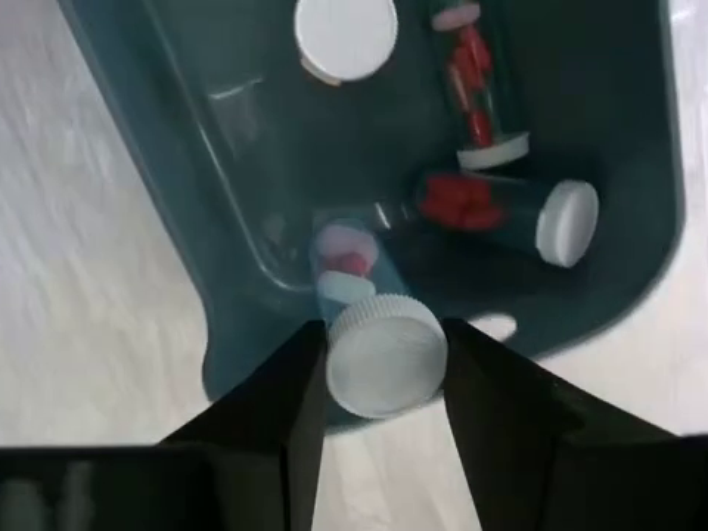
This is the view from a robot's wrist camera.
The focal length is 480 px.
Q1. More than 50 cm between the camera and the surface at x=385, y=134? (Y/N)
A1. N.

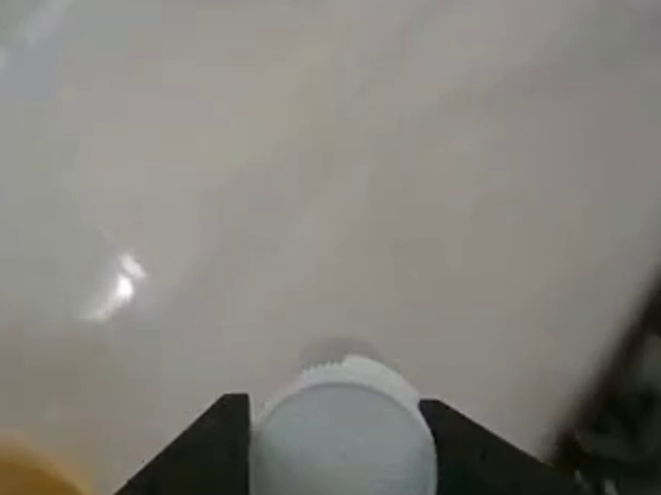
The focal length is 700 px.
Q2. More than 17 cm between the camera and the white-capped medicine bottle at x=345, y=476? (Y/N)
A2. N.

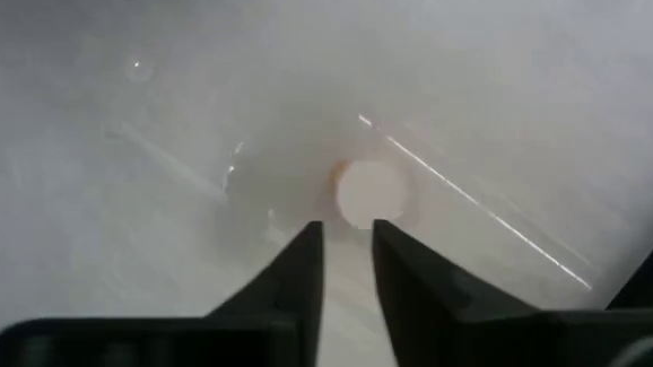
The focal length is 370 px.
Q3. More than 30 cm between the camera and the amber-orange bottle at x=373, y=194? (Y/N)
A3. N.

